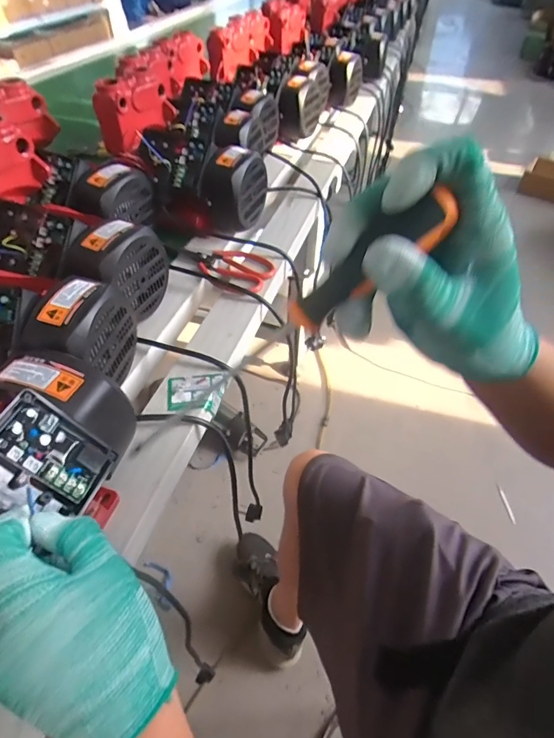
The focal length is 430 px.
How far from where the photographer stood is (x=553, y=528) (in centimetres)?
111.0

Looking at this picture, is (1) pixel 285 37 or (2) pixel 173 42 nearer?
(2) pixel 173 42

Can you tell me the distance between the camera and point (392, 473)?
50.57 inches

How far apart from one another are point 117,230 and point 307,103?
67.2 cm

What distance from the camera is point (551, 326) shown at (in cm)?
189.4

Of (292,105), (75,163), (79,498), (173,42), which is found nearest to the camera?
(79,498)

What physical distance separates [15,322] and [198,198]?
36.5 centimetres

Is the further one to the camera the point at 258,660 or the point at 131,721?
the point at 258,660

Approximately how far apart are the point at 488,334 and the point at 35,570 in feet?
0.911

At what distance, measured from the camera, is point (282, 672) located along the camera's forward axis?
36.54 inches

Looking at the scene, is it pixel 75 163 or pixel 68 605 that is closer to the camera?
pixel 68 605

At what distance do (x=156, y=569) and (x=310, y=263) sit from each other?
0.876 meters

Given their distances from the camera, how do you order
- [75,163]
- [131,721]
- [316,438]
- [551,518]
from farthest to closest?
1. [316,438]
2. [551,518]
3. [75,163]
4. [131,721]

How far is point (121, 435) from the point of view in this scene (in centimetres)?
38.2

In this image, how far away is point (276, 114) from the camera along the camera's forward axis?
93.4 cm

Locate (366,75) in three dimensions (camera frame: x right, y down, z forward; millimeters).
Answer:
(256, -840, 1242)

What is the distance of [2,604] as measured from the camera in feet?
0.697

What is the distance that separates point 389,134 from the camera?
2.402 meters

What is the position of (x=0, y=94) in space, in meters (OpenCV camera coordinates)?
(-0.390, -0.388, 0.612)

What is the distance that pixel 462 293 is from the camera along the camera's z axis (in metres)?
0.226

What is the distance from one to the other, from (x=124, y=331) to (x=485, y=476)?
1.067 metres

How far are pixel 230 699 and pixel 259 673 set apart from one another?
0.075m

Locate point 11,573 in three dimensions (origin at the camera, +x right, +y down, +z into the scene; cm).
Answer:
(-13.5, 10.4, 21.9)
